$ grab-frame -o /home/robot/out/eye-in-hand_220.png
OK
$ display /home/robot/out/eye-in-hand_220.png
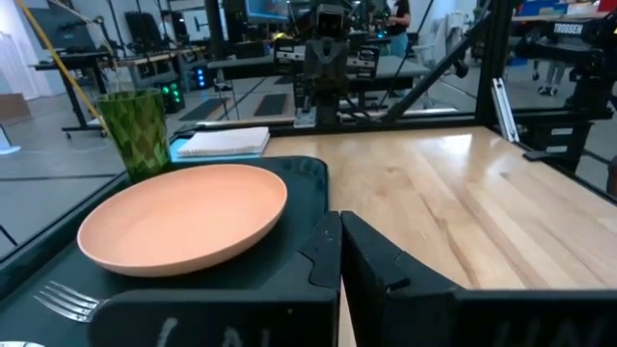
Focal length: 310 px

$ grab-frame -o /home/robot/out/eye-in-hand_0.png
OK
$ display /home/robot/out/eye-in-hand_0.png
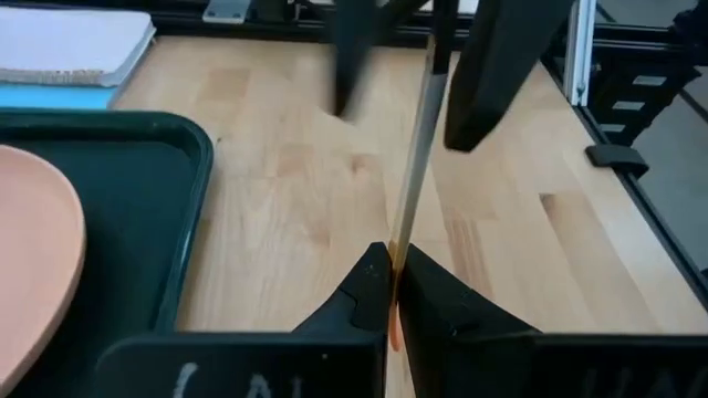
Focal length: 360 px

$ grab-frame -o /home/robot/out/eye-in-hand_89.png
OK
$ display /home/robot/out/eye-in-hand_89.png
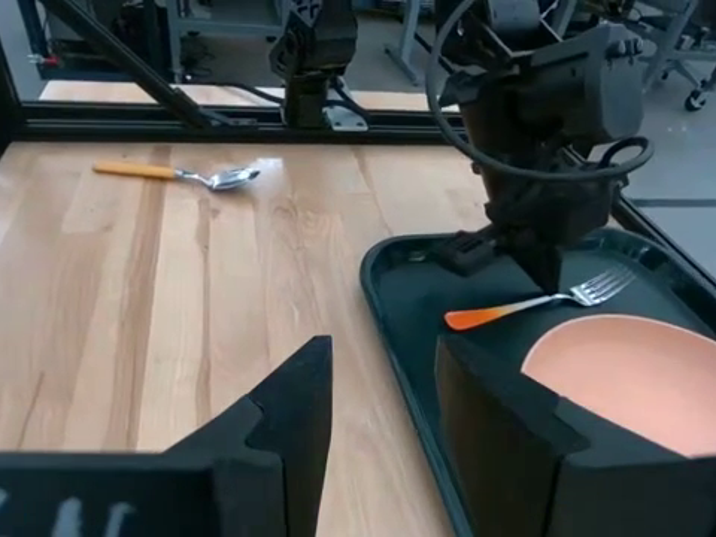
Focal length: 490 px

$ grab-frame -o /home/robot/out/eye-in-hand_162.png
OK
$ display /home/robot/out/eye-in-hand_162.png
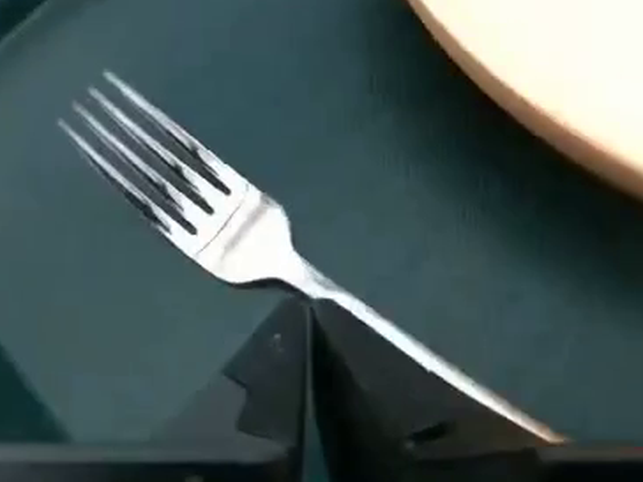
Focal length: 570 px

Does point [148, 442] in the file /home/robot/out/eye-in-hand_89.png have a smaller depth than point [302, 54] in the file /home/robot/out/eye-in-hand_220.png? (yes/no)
Yes
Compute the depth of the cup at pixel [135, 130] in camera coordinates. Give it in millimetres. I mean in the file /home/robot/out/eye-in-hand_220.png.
Roughly 461 millimetres
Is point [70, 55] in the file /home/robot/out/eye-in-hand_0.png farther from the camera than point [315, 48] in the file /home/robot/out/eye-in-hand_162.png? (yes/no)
Yes
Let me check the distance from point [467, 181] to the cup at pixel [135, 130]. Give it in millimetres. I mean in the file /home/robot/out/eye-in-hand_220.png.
Roughly 504 millimetres
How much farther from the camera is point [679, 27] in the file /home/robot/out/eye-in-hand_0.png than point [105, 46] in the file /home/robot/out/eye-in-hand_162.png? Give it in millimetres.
316 millimetres
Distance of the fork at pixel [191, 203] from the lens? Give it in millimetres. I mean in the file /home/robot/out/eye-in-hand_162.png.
Roughly 158 millimetres
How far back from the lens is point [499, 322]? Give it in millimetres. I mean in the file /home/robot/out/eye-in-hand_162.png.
Roughly 142 millimetres
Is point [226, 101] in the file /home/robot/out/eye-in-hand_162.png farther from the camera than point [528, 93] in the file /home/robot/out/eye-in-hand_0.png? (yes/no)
No
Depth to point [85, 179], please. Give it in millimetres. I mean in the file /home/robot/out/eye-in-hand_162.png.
Roughly 163 millimetres
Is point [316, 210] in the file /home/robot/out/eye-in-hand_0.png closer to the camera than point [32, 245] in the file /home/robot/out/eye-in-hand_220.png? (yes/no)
Yes
